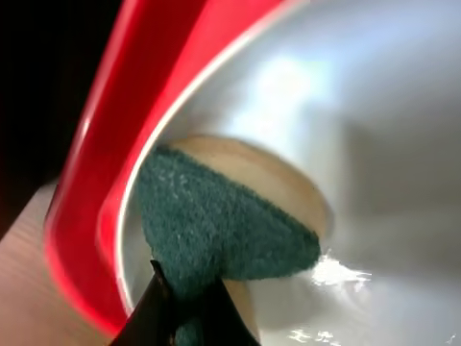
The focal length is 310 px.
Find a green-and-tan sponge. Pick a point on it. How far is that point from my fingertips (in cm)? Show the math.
Where the fingertips would meet: at (184, 284), depth ~ 9.5 cm
Green-and-tan sponge: at (220, 234), depth ~ 7.7 cm
Forward = object depth - fingertip depth = 7.7 - 9.5 = -1.8 cm
Right of the fingertips ~ 0.9 cm
Down from the fingertips ~ -1.9 cm
Total distance = sqrt(forward**2 + right**2 + down**2) = sqrt((-1.8)**2 + 0.9**2 + (-1.9)**2) = 2.8 cm
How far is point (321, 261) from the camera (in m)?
0.100
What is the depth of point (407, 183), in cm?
8.2
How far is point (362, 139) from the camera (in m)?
0.079
